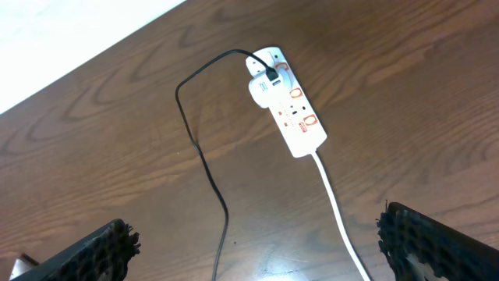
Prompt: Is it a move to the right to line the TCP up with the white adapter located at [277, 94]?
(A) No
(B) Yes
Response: (B)

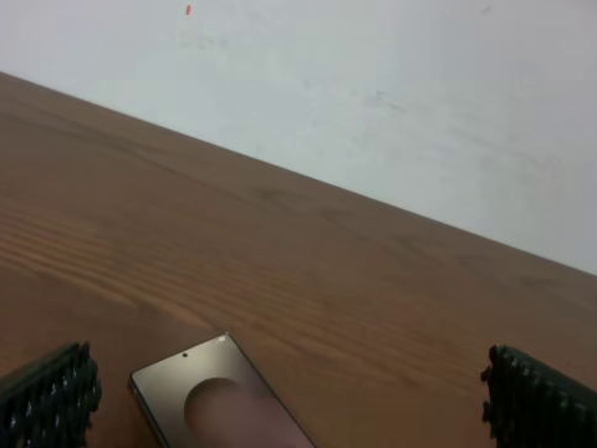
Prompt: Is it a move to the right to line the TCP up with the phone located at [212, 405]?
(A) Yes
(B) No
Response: (B)

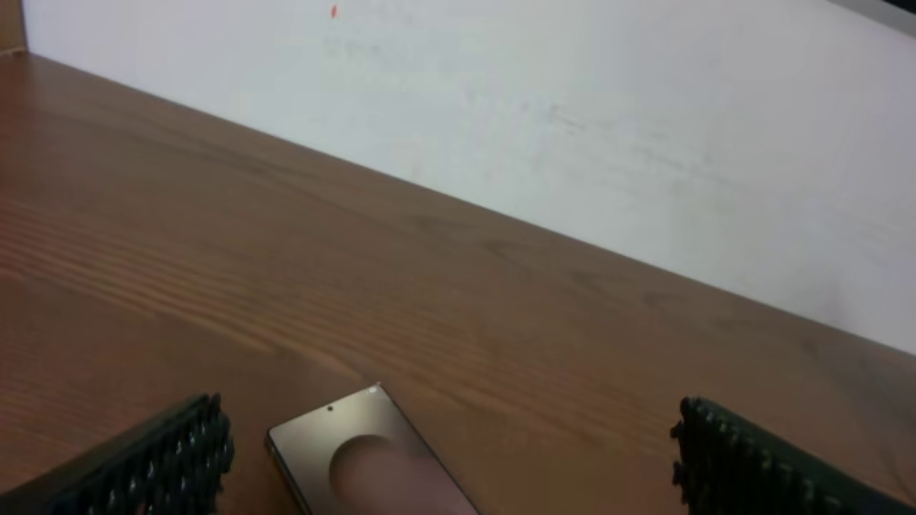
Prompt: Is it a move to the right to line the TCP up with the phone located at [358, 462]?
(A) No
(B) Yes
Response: (A)

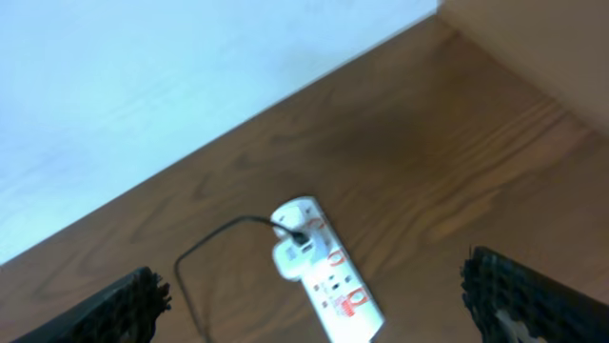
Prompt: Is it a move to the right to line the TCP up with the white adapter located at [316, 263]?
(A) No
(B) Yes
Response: (B)

